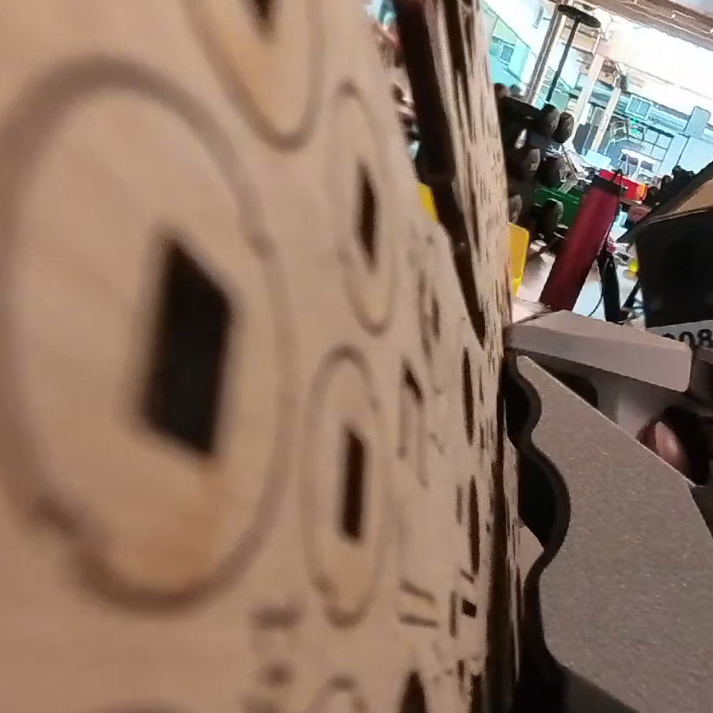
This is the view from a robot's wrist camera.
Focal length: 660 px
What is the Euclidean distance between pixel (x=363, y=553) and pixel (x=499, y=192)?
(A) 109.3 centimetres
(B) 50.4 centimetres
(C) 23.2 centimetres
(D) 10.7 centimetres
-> D
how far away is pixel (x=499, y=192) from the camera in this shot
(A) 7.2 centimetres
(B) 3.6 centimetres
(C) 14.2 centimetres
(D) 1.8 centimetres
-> C
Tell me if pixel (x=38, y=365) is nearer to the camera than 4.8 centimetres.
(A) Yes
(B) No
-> A
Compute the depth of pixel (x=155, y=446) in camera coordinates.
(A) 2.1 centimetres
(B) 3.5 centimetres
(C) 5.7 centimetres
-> B
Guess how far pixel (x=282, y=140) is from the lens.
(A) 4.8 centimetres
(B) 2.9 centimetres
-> A
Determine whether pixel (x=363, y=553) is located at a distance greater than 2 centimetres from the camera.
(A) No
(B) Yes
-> B
